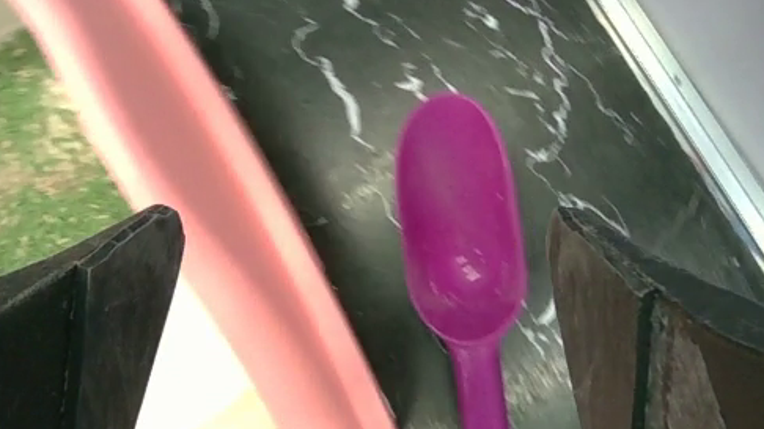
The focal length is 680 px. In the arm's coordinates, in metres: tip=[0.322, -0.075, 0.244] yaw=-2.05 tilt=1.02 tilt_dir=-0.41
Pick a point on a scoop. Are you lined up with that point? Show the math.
Scoop: at (466, 272)
Where the gripper would land if it went straight down: (417, 231)
Offset right in the picture ≈ 0.023 m
Offset up in the picture ≈ -0.021 m
Picture right, in the arm's axes = (cos(yaw), sin(yaw)) = (cos(-2.05), sin(-2.05)) = (-0.461, -0.887)
Picture up, in the arm's axes = (-sin(yaw), cos(yaw)) = (0.887, -0.461)
Move = offset right × picture right + offset up × picture up = 0.023 × (-0.461, -0.887) + (-0.021) × (0.887, -0.461) = (-0.029, -0.011) m
Target = tip + move = (0.322, -0.075) + (-0.029, -0.011) = (0.293, -0.086) m
Distance to move = √((-0.029)² + (-0.011)²) = 0.031 m
Lined up (within 0.02 m)? 0.031 ≥ 0.02, so no
